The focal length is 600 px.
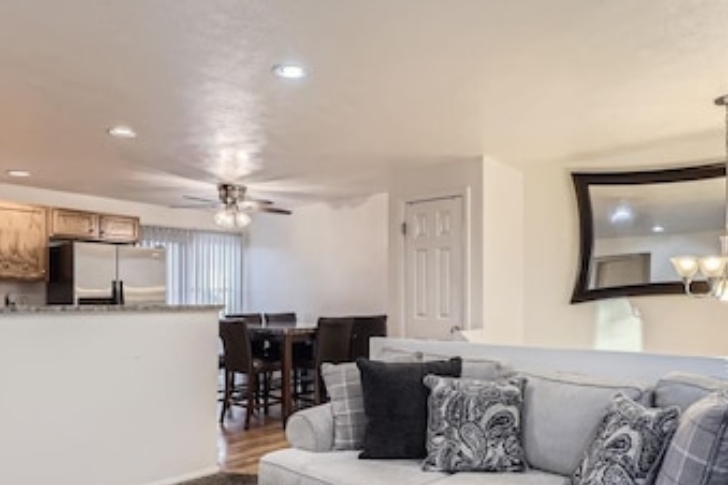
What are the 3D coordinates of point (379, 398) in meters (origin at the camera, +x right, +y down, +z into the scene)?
(0.07, 0.70, 2.63)

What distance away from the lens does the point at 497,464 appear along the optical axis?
7.58 feet

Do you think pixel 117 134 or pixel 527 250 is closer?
pixel 117 134

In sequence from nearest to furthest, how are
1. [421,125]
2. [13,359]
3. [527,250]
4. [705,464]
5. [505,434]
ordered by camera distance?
1. [705,464]
2. [505,434]
3. [13,359]
4. [421,125]
5. [527,250]

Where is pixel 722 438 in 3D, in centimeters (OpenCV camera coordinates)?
(102, 56, 159)

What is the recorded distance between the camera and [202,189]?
6.02m

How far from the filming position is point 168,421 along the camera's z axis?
148 inches

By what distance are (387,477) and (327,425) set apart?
1.71 feet

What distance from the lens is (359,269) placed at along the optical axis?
690 centimetres

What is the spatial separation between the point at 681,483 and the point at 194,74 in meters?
2.70

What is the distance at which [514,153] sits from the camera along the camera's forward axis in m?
4.45

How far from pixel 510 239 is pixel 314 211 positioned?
3.15 meters

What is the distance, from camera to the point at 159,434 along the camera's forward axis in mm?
3714

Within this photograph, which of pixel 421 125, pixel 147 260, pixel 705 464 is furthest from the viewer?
pixel 147 260

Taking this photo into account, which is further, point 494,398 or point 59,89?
point 59,89

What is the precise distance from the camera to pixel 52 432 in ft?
10.7

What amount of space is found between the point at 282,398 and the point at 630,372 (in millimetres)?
3677

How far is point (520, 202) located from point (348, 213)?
257 centimetres

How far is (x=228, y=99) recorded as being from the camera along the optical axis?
3406 millimetres

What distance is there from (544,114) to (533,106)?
0.61 feet

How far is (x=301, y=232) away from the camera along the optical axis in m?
7.50

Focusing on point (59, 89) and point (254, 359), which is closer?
point (59, 89)

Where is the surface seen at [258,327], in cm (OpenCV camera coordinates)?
(-102, 86, 594)
